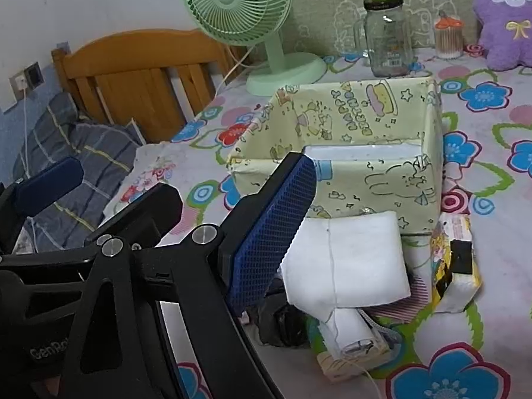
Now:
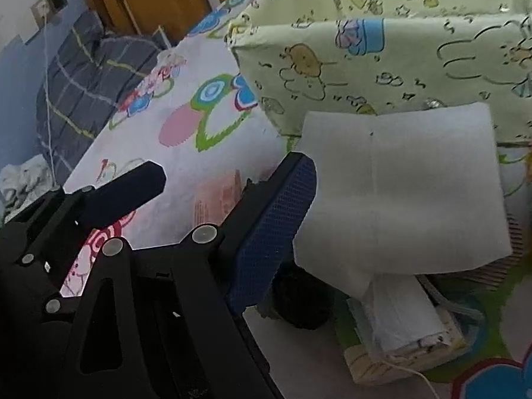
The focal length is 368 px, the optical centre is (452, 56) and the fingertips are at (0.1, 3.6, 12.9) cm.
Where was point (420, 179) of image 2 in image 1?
[357, 254]
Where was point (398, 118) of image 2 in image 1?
[343, 220]
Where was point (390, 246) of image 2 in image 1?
[341, 291]
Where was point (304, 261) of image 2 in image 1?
[291, 300]
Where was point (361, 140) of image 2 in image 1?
[321, 232]
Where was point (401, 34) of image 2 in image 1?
[342, 170]
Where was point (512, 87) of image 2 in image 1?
[414, 199]
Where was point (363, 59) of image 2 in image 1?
[319, 184]
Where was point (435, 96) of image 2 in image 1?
[366, 205]
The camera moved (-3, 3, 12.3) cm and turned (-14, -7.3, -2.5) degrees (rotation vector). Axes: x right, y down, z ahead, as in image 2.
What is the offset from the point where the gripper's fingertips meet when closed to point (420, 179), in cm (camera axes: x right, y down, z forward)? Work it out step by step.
Same point in image 1: (357, 254)
Lens distortion: too large to triangulate
Depth by eye ≈ 13.9 cm
Right of the camera ≈ -1.3 cm
Down from the camera ≈ 4.9 cm
From the fingertips = (right, down, depth) - fingertips = (-1.3, 4.9, 13.9) - (0.1, 3.6, 12.9) = (-1.4, 1.3, 1.0) cm
Between the fingers? maybe
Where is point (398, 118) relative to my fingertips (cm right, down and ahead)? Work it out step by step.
Same point in image 1: (343, 220)
Lens distortion: too large to triangulate
Depth by eye ≈ 15.8 cm
Right of the camera = (x - centre x) × depth / focal length = (398 - 452) × 15.8 / 368 = -2.3 cm
Down from the camera = (y - centre y) × depth / focal length = (118 - 56) × 15.8 / 368 = 2.7 cm
From the fingertips = (right, down, depth) - fingertips = (-2.3, 2.7, 15.8) - (0.1, 3.6, 12.9) = (-2.4, -0.9, 2.9) cm
Between the fingers? no
